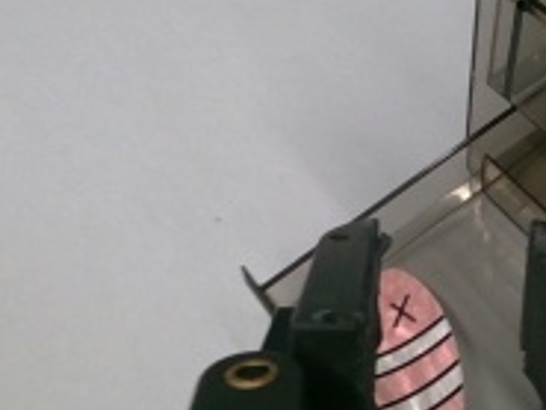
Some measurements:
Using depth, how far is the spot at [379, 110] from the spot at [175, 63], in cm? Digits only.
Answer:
7.2
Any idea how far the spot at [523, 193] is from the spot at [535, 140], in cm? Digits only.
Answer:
1.5
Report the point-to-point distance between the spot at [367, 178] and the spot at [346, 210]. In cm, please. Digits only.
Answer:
1.2
